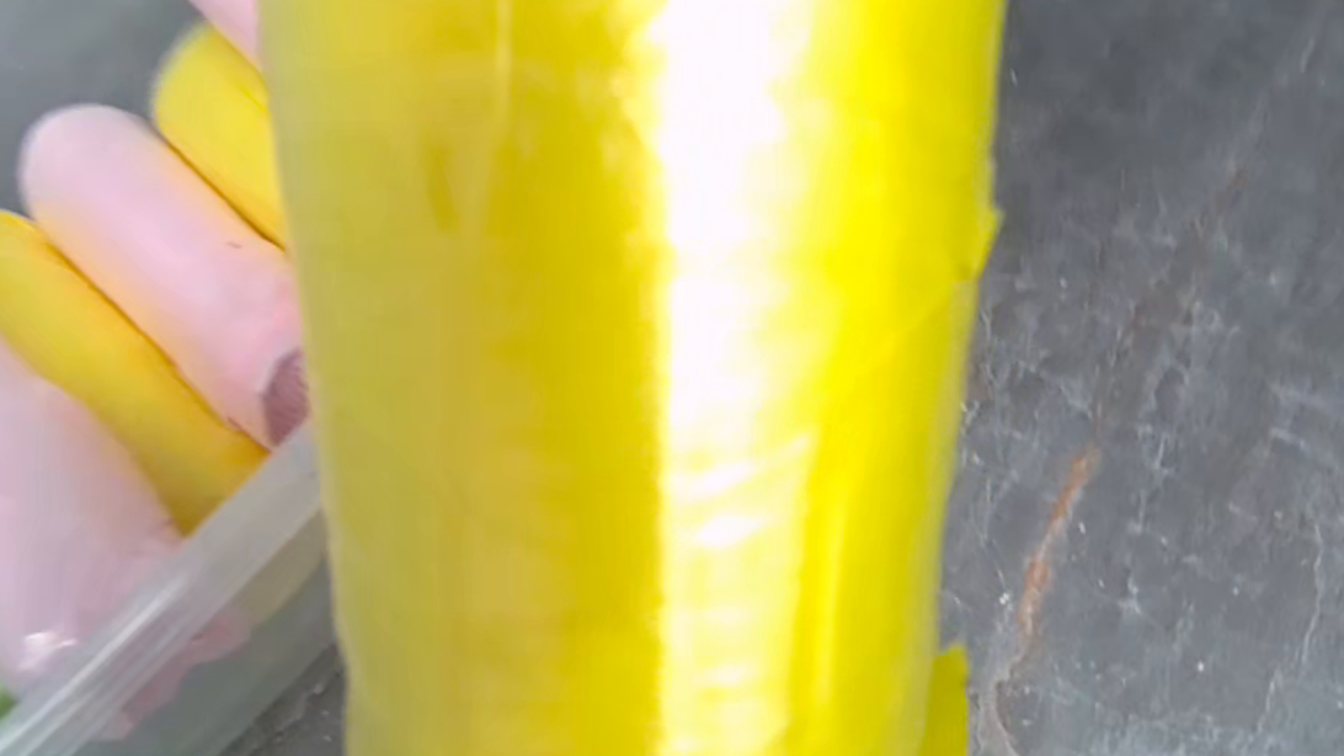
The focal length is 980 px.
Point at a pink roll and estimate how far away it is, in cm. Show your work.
Location: (133, 214)
Endpoints: (126, 313), (231, 211)
Span in pixels = √((231 − 126)² + (313 − 211)²) = 146 px
Actual span ≈ 4.0 cm
Distance = focal length × actual span ÷ span in pixels = 980 × 4.0 ÷ 146 = 26.8 cm
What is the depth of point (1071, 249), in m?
0.312
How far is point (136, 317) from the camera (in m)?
0.276
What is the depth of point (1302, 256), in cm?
30.6
